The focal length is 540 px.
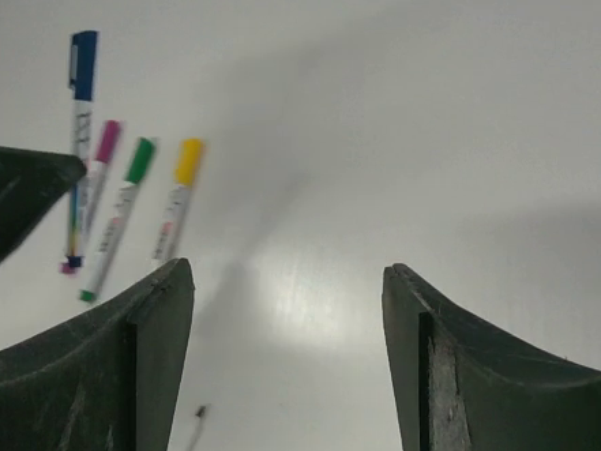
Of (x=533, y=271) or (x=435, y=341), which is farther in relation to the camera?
(x=533, y=271)

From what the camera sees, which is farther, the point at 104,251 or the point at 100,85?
the point at 100,85

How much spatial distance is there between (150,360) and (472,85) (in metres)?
0.298

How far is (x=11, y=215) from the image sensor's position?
27.4cm

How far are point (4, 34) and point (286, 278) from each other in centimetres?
53.7

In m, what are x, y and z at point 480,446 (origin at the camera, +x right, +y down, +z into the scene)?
(0.022, 0.027, 0.066)

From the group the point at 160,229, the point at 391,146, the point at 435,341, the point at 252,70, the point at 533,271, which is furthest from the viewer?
the point at 252,70

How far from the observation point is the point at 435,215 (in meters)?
0.320

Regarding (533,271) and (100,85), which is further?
(100,85)

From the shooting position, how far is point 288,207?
36.7cm

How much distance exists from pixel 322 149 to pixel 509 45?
141 mm

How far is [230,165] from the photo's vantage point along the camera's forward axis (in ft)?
1.326

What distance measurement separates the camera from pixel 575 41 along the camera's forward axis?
0.327 meters

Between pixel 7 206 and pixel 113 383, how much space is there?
0.714 feet

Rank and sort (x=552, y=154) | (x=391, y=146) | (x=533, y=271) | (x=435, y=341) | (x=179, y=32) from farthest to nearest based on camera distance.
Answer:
(x=179, y=32) > (x=391, y=146) > (x=552, y=154) > (x=533, y=271) > (x=435, y=341)

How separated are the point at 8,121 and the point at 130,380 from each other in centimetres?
55.3

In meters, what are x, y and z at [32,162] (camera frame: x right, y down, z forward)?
(-0.143, -0.033, 0.285)

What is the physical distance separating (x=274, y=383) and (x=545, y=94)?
239 millimetres

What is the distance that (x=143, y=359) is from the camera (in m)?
0.108

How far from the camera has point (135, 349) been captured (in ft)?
0.339

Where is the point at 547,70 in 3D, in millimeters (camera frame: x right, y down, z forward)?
(154, -97, 327)

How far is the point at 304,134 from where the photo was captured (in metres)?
0.387

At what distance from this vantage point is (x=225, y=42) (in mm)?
467
